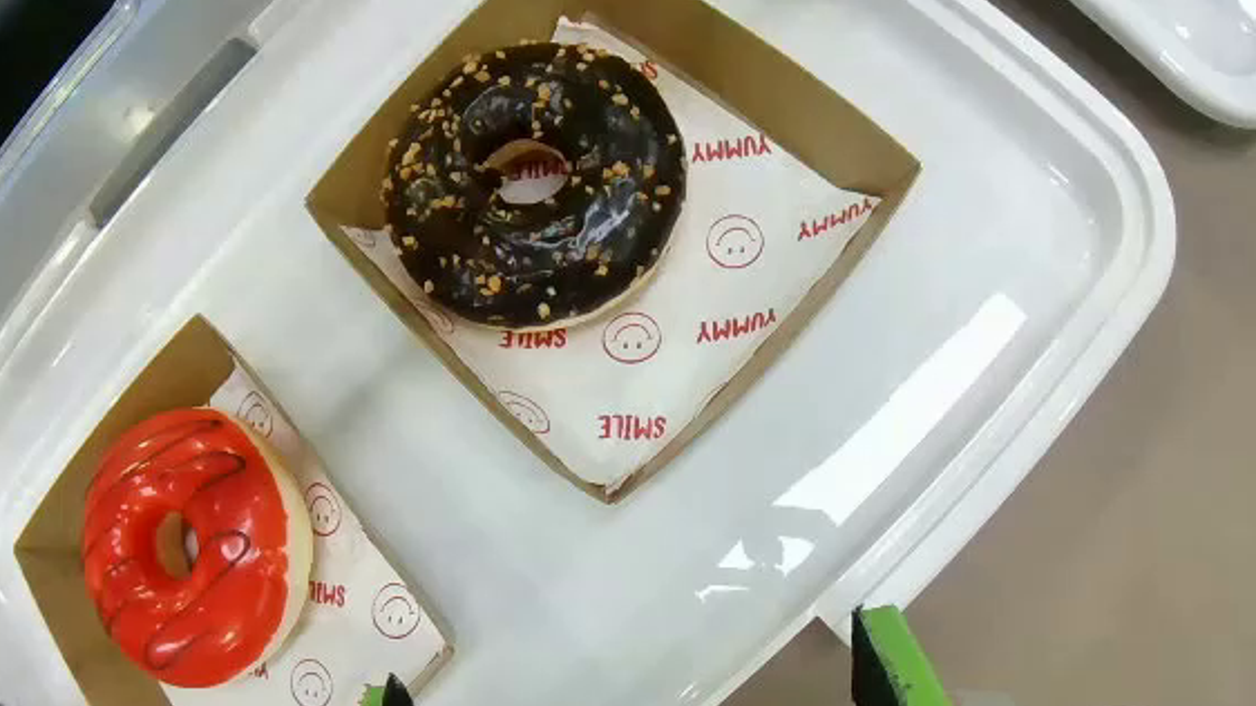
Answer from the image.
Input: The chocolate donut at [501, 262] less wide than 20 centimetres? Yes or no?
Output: yes
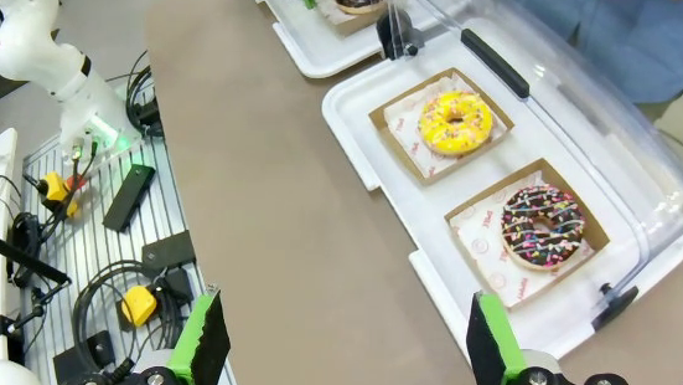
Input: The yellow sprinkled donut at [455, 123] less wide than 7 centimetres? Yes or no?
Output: no
